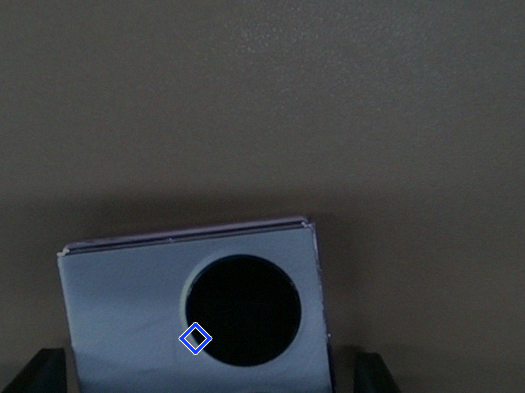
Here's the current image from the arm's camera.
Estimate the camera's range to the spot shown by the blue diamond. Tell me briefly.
Depth: 129 mm.

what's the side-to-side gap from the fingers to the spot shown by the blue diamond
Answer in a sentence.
My estimate is 2 mm to the left.

